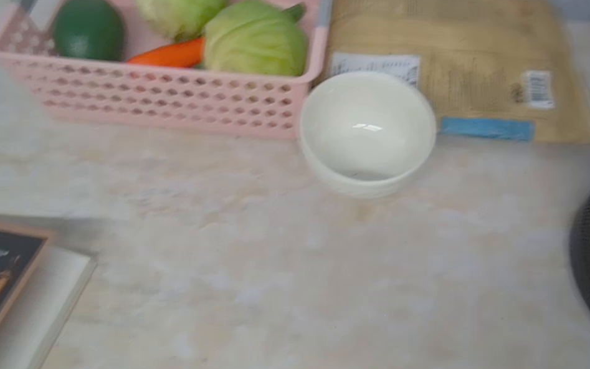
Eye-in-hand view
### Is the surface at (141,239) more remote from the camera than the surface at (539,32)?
no

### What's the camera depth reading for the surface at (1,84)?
Depth: 18.0 inches.

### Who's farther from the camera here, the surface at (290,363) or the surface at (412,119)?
I think the surface at (412,119).

